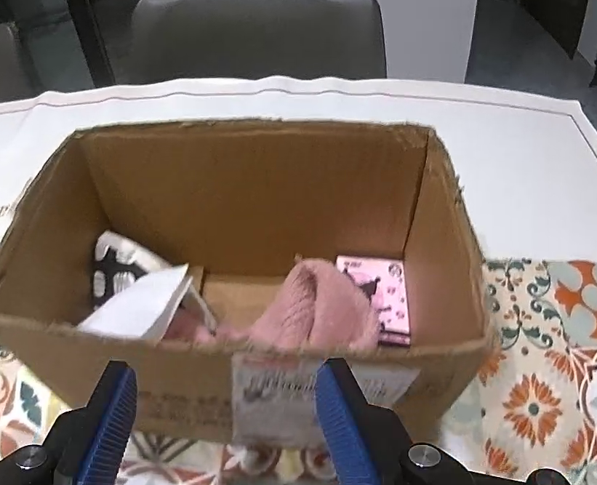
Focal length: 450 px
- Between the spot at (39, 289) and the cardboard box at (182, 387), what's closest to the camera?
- the cardboard box at (182, 387)
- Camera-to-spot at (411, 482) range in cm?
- approx. 7.8 cm
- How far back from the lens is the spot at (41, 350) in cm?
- approx. 17.8 cm
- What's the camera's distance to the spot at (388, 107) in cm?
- approx. 52.7 cm
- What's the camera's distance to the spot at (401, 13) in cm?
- approx. 124.3 cm
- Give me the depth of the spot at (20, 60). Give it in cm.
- approx. 59.0 cm
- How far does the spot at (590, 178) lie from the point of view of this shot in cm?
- approx. 45.2 cm
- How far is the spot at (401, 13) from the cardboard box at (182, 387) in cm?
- approx. 136.1 cm
